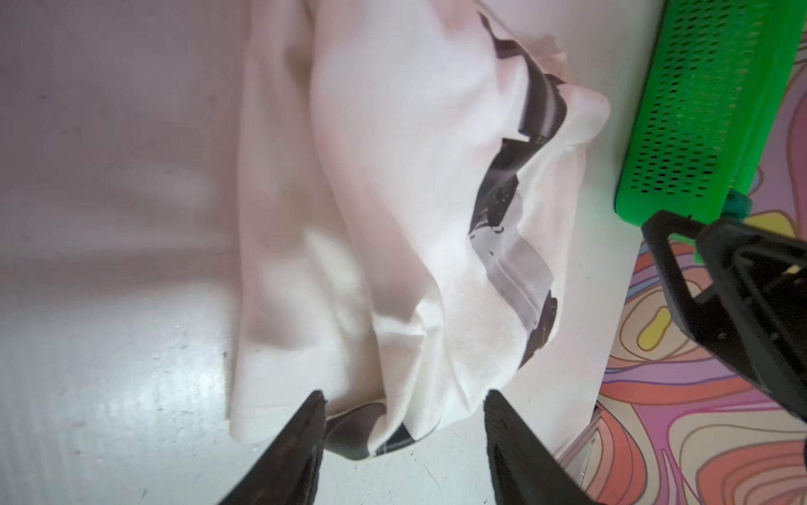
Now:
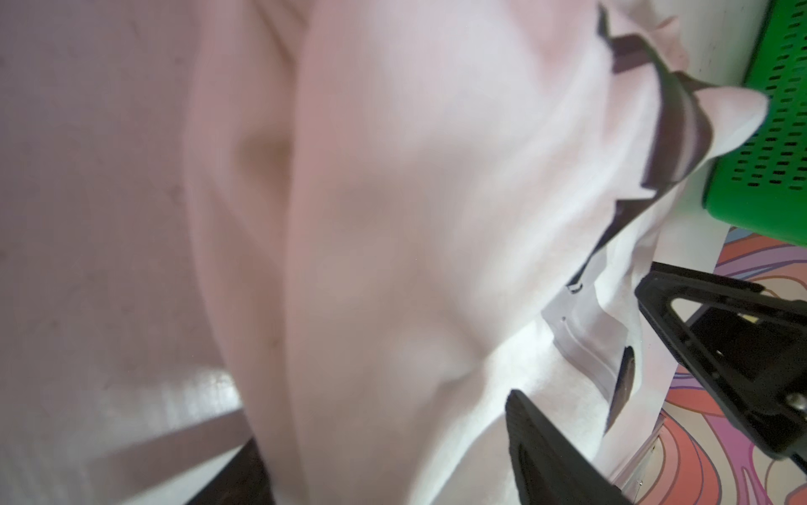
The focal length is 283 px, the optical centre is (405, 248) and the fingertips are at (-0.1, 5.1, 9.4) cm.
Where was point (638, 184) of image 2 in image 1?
[517, 130]
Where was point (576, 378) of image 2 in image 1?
[503, 308]
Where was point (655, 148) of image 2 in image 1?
[526, 108]
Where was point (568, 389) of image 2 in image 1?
[495, 314]
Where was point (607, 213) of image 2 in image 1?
[497, 145]
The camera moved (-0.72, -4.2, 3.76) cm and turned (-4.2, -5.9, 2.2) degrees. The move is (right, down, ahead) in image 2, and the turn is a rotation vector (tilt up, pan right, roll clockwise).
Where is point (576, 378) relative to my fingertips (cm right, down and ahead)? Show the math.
Match in image 1: (503, 308)
Lens distortion: small
Without the rotation = (503, 308) rotated by (4.2, 5.9, -2.2) degrees = (537, 284)
Shift in y = 284 - 378 = -94 px
Pixels from centre = 284 - 248 = 36 px
Depth = (focal length * move down - pixels from centre * move ahead) / shift = (283 * (-4.2) - 36 * 3.76) / (-94) = (-1188.6 - 135.36) / (-94) = -1323.96 / (-94) = 14.1 cm
Right of the camera: about 8.6 cm
Down from the camera: about 6.0 cm
From the fingertips = (right, down, depth) - fingertips = (8.6, 6.0, 14.1) - (-0.1, 5.1, 9.4) = (8.7, 0.9, 4.7) cm
Between the fingers? no
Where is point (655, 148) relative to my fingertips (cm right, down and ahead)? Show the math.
Match in image 1: (526, 108)
Lens distortion: small
Without the rotation = (526, 108) rotated by (4.2, 5.9, -2.2) degrees = (562, 67)
Shift in x = 562 - 655 = -93 px
Pixels from centre = 562 - 405 = 157 px
Depth = (focal length * move right - pixels from centre * move ahead) / shift = (283 * (-0.72) - 157 * 3.76) / (-93) = (-203.76 - 590.32) / (-93) = -794.08 / (-93) = 8.5 cm
Right of the camera: about 7.6 cm
Down from the camera: about -2.8 cm
From the fingertips = (right, down, depth) - fingertips = (7.6, -2.8, 8.5) - (-0.1, 5.1, 9.4) = (7.7, -7.9, -0.9) cm
Between the fingers? no
